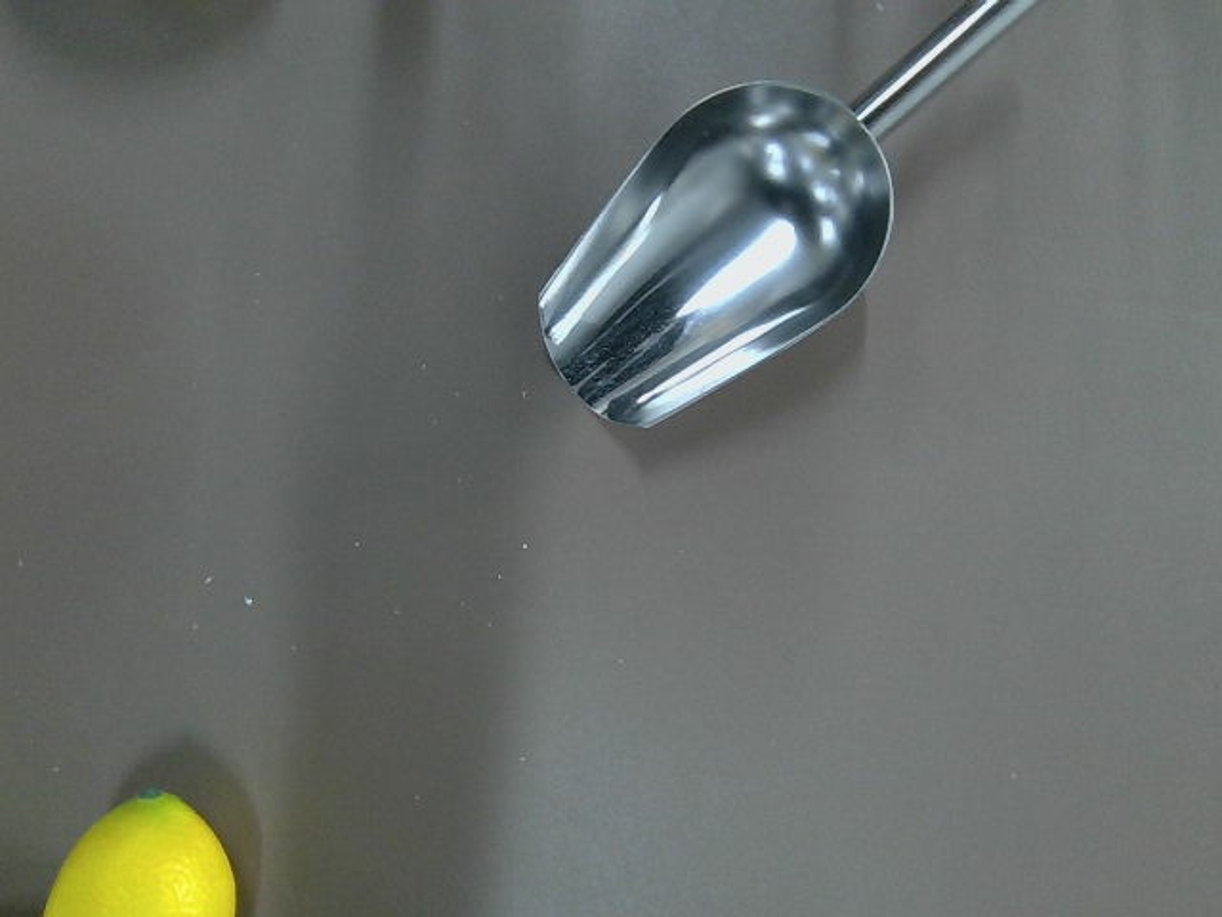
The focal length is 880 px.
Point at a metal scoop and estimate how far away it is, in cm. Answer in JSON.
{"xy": [724, 239], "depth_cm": 34.2}
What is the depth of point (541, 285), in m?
0.37
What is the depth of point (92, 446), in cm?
37.4
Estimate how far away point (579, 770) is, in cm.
35.9
